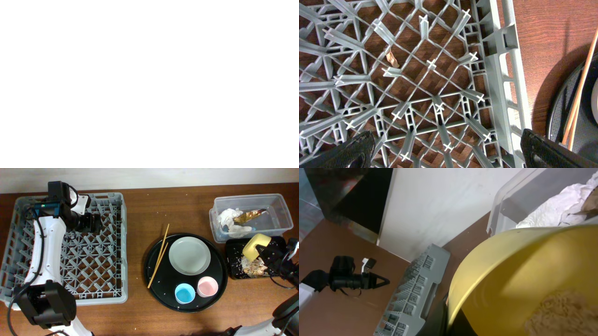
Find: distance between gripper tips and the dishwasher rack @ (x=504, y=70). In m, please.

0.16

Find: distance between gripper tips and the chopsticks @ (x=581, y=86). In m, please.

0.33

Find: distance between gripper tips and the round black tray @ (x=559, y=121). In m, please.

0.31

